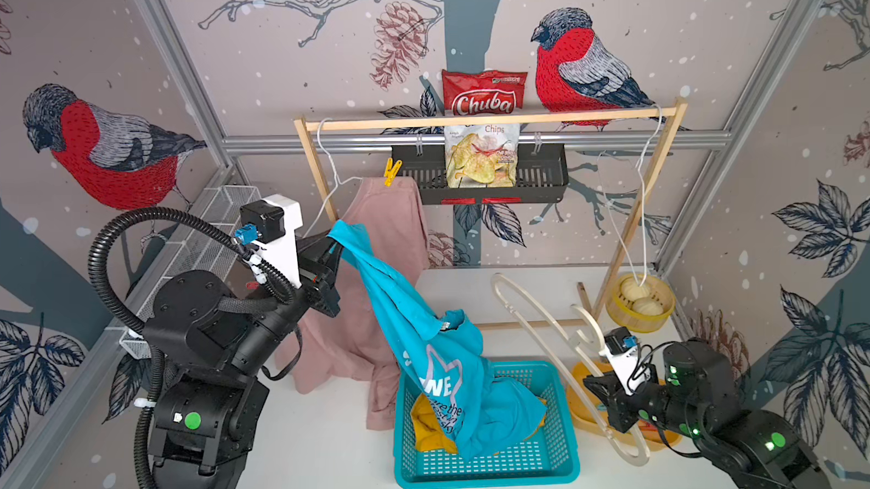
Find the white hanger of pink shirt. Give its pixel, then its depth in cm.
(319, 123), 61.0 cm
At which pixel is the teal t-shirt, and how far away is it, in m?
(446, 364), 0.698 m
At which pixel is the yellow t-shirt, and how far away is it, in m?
(431, 435), 0.857 m
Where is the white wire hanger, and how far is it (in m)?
(602, 153), 1.021 m
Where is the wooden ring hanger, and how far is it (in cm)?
(587, 338), 60.9 cm
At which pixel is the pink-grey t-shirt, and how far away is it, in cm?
(357, 347), 91.1 cm
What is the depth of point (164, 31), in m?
0.754
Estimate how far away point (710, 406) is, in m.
0.471
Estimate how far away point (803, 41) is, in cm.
77.2
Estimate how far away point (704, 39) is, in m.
0.816
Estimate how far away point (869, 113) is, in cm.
64.7
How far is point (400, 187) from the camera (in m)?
0.822
